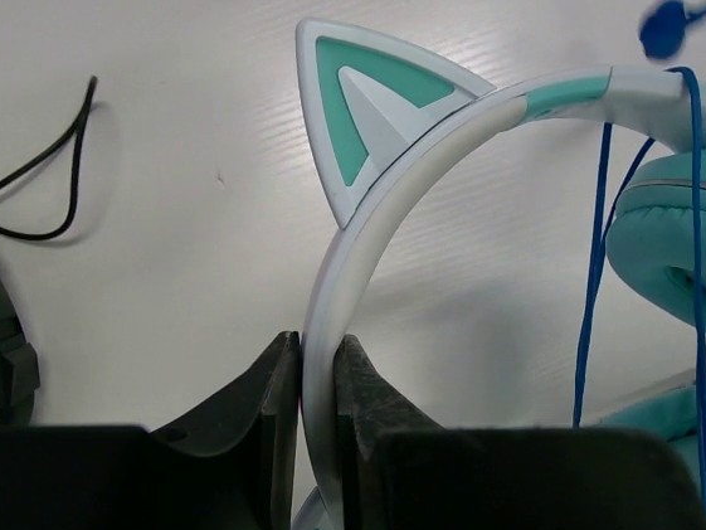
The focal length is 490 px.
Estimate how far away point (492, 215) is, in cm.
27.2
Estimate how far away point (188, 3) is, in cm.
26.2
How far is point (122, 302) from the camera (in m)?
0.26
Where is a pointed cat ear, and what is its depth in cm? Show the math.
Pixel: (374, 90)
Opposite edges: (297, 27), (407, 146)
Apparent size = √((407 − 297)² + (146 − 27)²) = 162 px
Physical size ≈ 4.1 cm
Distance = focal length × physical size / apparent size = 490 × 4.1 / 162 = 12.4 cm
